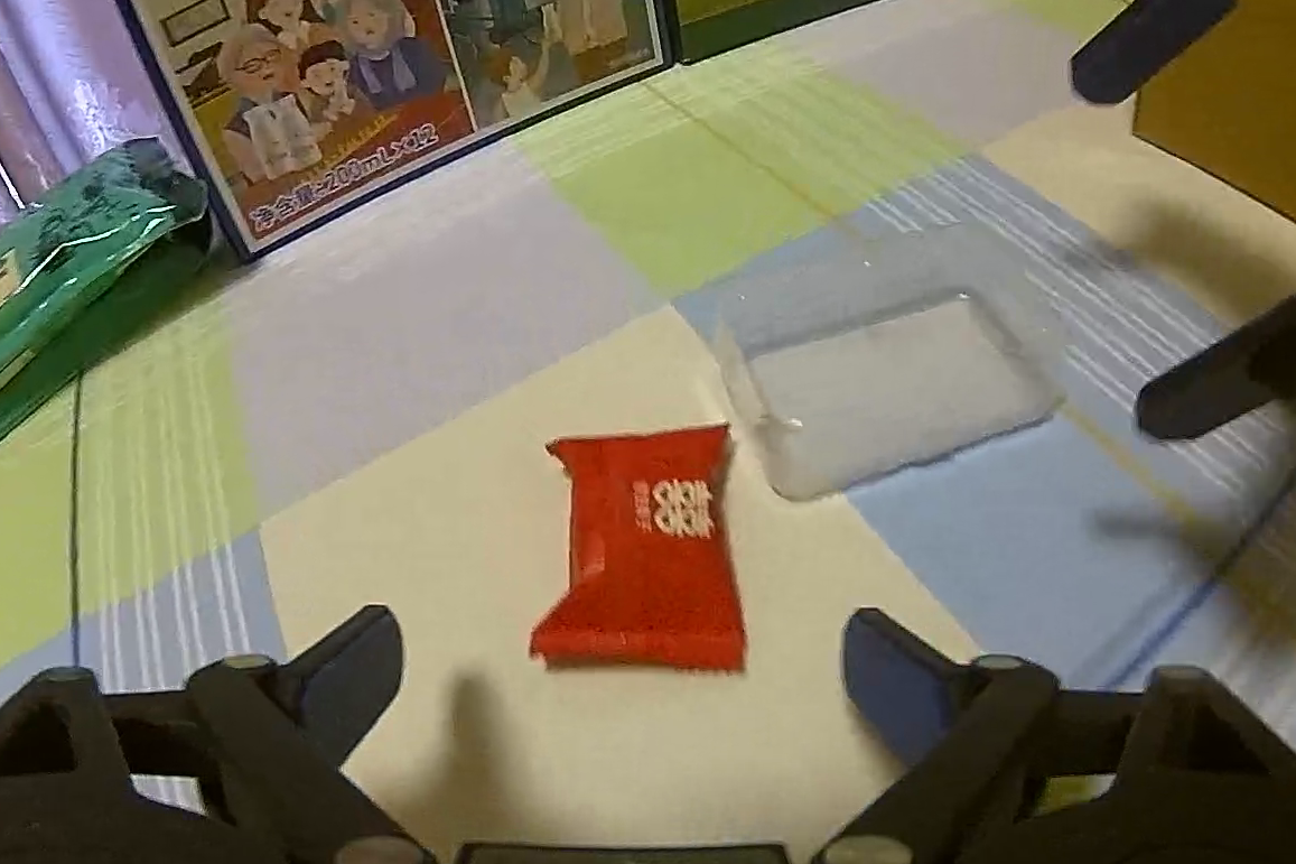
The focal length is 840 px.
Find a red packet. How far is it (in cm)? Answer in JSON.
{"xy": [652, 587], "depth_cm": 18.1}
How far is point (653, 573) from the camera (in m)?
0.182
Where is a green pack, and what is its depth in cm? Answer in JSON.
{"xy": [85, 268], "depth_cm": 27.8}
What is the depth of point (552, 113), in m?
0.364
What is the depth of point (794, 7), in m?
0.388
